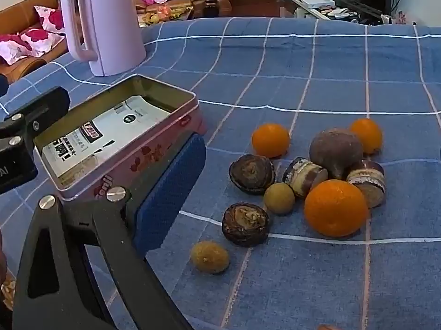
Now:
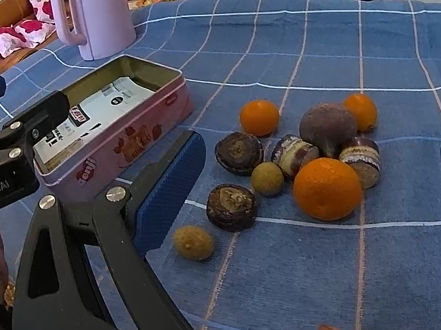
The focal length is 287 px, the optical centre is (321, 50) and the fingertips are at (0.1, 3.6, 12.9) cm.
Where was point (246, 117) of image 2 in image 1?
[258, 140]
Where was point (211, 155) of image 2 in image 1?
[225, 175]
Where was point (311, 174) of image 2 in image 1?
[321, 194]
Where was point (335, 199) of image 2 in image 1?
[343, 217]
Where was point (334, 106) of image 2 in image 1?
[342, 131]
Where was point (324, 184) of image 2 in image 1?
[333, 204]
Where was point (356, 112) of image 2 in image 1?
[362, 136]
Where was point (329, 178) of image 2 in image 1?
[338, 198]
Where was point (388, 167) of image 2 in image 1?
[392, 187]
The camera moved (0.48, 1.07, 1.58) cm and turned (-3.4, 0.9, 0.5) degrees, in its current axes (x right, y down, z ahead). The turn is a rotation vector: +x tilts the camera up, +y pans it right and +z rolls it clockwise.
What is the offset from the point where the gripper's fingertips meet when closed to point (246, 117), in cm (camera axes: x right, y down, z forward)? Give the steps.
Same point in image 1: (258, 140)
Lens distortion: small
With the camera's turn undone = (258, 140) rotated by (3.4, -0.9, -0.5) degrees = (255, 122)
Parallax in x = 255 - 246 = 9 px, too small to triangulate
Depth ≈ 26.2 cm
Right of the camera ≈ -7.2 cm
Down from the camera ≈ 6.4 cm
From the fingertips = (right, down, depth) - fingertips = (-7.2, 6.4, 26.2) - (0.1, 3.6, 12.9) = (-7.3, 2.8, 13.3) cm
Is that point where the fingertips would close? no
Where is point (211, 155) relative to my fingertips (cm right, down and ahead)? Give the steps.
Same point in image 1: (225, 175)
Lens distortion: too large to triangulate
Depth ≈ 24.0 cm
Right of the camera ≈ -10.2 cm
Down from the camera ≈ 9.8 cm
From the fingertips = (right, down, depth) - fingertips = (-10.2, 9.8, 24.0) - (0.1, 3.6, 12.9) = (-10.3, 6.2, 11.1) cm
Is that point where the fingertips would close? no
